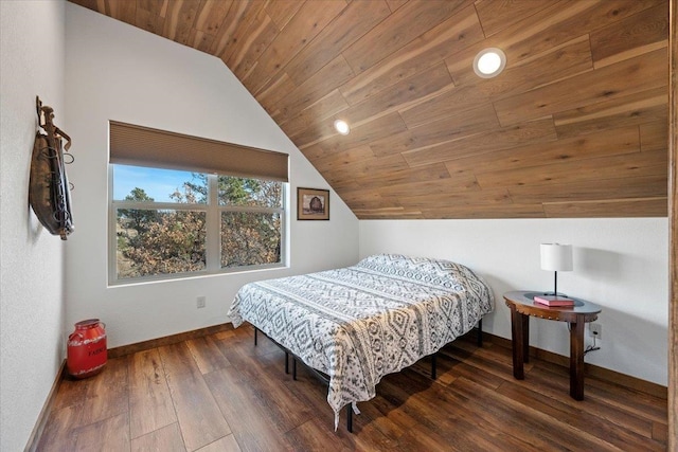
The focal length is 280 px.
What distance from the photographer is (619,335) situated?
2184 mm

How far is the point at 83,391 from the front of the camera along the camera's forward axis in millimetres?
2055

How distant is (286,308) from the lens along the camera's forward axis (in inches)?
83.6

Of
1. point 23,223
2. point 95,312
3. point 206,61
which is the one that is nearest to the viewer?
point 23,223

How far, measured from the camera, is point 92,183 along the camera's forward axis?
8.13ft

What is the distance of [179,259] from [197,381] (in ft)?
4.36

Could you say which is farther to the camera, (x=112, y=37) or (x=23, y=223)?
(x=112, y=37)

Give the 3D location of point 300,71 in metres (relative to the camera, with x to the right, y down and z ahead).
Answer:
(-0.36, -1.44, 2.62)

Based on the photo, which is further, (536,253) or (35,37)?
(536,253)

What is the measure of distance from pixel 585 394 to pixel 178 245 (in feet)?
12.4

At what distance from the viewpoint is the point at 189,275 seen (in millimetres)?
3047

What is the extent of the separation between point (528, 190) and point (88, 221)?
3788 millimetres

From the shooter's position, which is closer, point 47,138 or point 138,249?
point 47,138

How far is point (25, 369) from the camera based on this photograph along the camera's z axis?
143cm

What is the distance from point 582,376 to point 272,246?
10.4 ft

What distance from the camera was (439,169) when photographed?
2680 mm

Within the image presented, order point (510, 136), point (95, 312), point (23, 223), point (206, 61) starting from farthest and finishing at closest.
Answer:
point (206, 61) > point (95, 312) > point (510, 136) > point (23, 223)

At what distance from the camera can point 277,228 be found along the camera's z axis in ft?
12.2

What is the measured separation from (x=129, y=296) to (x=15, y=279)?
1.48 metres

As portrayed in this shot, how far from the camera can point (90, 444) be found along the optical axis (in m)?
1.57

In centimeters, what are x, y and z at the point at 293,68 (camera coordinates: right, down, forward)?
(-42, -147, 263)

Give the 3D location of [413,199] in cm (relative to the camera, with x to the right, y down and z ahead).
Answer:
(87, -31, 328)

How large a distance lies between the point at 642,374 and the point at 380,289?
1.99 meters
